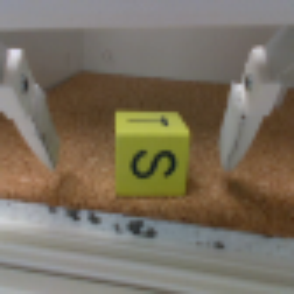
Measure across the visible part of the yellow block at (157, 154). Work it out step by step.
Actual size ≈ 3.3 cm
Endpoints: (117, 154), (187, 154)
Apparent size = 187 - 117 = 70 px
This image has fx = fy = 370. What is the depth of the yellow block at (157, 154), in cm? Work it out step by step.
Depth = focal length × actual size / apparent size = 370 × 3.3 / 70 = 17.4 cm
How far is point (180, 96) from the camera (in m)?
0.371
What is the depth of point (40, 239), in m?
0.167
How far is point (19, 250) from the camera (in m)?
0.161
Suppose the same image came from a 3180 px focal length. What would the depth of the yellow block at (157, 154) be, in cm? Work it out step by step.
Depth = focal length × actual size / apparent size = 3180 × 3.3 / 70 = 149.9 cm
